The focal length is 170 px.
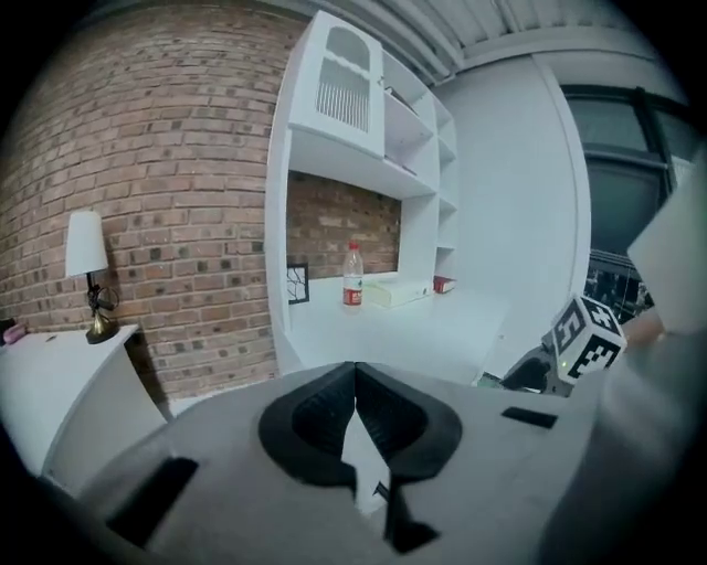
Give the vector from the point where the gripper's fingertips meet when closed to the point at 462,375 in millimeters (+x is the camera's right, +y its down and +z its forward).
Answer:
(197, 124, 151)

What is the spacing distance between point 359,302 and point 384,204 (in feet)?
2.22

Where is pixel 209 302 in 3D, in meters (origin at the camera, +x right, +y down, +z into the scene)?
(-0.540, 0.075, 0.505)

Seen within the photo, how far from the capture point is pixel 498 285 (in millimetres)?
802

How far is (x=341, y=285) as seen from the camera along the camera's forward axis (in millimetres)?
761

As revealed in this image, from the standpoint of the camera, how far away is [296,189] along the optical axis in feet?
2.03

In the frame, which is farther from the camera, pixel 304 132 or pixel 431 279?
pixel 431 279

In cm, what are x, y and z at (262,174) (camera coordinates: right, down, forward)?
(-35.2, -41.4, 52.6)

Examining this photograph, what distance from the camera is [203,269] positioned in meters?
0.48

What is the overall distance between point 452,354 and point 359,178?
0.70 meters

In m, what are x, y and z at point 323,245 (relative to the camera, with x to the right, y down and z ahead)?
(-0.144, -0.172, 0.751)

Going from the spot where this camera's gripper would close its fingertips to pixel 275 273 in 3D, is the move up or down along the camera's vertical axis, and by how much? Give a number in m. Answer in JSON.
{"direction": "up", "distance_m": 0.079}

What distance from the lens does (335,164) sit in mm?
510

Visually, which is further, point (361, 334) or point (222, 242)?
point (222, 242)

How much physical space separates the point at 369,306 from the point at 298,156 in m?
0.58

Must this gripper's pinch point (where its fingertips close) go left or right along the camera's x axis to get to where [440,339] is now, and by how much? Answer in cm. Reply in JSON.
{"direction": "right", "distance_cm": 21.6}

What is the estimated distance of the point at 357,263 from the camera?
513 mm

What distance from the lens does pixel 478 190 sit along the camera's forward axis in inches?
30.86

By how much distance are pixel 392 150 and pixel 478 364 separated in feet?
3.49

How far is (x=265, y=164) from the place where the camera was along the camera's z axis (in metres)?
0.52

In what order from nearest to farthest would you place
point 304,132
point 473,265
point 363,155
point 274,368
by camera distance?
point 304,132, point 363,155, point 274,368, point 473,265

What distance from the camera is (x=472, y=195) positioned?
32.03 inches

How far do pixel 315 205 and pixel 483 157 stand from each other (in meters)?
1.05

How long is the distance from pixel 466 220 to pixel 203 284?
4.381ft

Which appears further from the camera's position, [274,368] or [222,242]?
[274,368]

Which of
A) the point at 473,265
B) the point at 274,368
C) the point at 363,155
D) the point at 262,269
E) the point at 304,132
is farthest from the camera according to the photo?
the point at 473,265

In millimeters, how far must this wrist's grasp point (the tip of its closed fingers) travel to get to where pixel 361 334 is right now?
323
